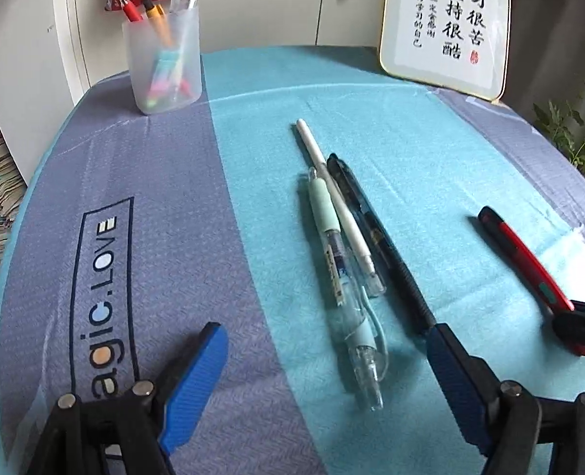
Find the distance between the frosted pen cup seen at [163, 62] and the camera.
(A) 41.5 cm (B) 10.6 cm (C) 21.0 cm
(C) 21.0 cm
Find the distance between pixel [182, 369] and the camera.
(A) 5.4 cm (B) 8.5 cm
(B) 8.5 cm
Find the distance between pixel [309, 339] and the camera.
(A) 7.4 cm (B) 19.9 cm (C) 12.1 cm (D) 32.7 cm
(C) 12.1 cm
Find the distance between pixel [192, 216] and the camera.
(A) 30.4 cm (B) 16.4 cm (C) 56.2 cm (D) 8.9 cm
(B) 16.4 cm
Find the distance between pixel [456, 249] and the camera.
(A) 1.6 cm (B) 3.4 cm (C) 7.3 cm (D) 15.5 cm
(D) 15.5 cm
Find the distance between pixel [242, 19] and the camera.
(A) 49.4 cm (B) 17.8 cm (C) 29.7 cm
(A) 49.4 cm
